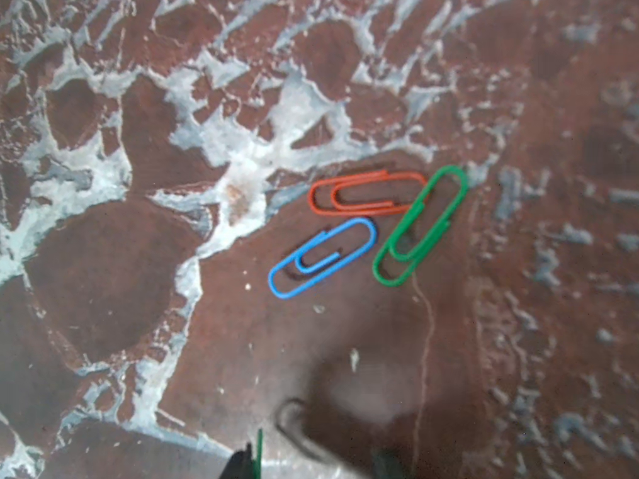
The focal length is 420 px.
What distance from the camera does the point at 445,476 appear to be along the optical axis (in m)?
0.09

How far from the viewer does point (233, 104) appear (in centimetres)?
10.9

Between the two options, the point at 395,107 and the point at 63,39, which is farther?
the point at 63,39

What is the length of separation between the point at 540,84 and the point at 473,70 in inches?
0.49

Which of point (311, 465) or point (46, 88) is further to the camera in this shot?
point (46, 88)

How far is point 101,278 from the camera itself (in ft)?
0.44

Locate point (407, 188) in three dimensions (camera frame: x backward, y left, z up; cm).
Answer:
(-9.3, -1.9, 1.0)

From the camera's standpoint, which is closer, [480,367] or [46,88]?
[480,367]

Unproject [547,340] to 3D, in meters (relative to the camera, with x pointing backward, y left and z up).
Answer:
(-0.084, -0.044, -0.018)

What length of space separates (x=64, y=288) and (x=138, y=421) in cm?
4.8

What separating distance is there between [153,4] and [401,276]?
0.318 feet

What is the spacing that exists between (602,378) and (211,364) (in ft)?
0.30

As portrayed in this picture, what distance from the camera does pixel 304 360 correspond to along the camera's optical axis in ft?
0.35

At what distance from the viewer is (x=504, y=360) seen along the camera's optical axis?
0.286ft

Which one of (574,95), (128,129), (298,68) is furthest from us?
(128,129)

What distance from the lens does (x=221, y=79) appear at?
0.11 meters

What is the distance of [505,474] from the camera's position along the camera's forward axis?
3.50 inches

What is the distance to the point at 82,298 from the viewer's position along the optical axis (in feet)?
0.45

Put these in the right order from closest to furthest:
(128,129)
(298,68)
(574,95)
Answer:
(574,95) → (298,68) → (128,129)

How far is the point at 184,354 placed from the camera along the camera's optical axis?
0.399 ft

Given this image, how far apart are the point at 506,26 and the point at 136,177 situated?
0.333ft

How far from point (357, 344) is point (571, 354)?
4.3 cm

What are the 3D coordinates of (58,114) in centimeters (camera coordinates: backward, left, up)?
(-13.6, 8.5, 3.8)
